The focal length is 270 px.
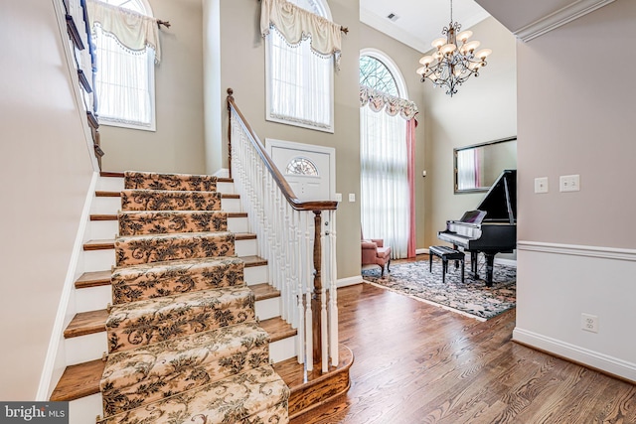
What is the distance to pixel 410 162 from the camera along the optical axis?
643 centimetres

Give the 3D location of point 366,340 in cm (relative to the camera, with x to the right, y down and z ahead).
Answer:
(43, 114, 242)

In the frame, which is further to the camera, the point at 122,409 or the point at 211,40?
the point at 211,40

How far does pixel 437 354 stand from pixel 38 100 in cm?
293

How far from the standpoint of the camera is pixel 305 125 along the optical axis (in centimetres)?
390

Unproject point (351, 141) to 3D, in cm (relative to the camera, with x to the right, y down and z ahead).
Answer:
(53, -112, 432)

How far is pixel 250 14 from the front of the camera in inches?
135

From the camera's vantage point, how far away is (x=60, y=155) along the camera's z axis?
1.53 meters

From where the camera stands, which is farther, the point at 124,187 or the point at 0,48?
the point at 124,187

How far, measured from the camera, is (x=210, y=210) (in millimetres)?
2691

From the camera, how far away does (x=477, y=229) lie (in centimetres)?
366

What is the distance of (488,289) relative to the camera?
378 centimetres

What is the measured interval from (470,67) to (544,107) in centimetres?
435

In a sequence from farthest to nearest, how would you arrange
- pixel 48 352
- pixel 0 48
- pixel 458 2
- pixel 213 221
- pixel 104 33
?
pixel 458 2, pixel 104 33, pixel 213 221, pixel 48 352, pixel 0 48

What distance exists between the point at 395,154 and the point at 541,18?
4.14m

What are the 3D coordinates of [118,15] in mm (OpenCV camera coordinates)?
(-2451, -2421, 3340)

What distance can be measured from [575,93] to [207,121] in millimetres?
3911

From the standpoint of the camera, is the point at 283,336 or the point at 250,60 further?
the point at 250,60

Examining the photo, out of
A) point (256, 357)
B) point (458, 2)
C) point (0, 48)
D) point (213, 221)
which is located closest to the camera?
point (0, 48)

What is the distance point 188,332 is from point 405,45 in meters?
7.25

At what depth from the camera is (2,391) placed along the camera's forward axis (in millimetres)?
869

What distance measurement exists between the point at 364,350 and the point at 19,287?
212 centimetres

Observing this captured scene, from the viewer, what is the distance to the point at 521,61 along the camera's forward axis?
90.8 inches
